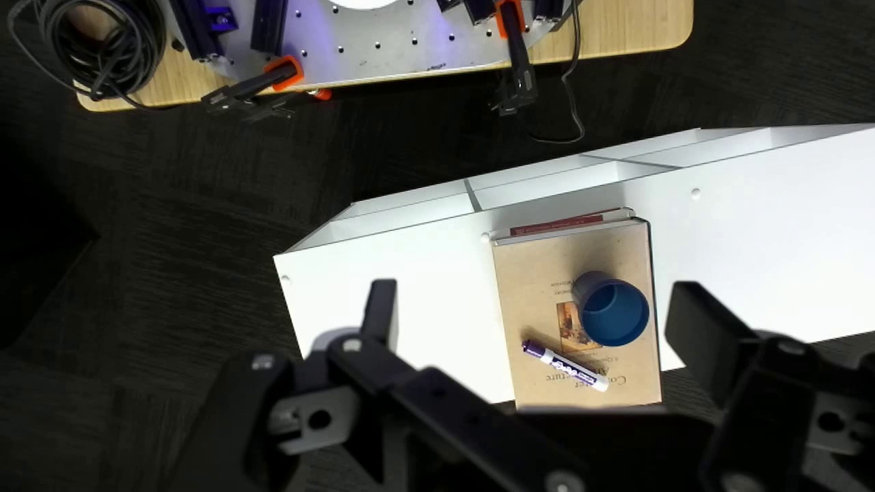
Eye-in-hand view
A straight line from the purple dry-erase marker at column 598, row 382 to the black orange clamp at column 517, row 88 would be thirty-eight centimetres long.
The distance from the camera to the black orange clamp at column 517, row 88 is fifty-three centimetres.
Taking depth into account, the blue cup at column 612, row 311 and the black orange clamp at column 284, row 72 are forty-seven centimetres apart.
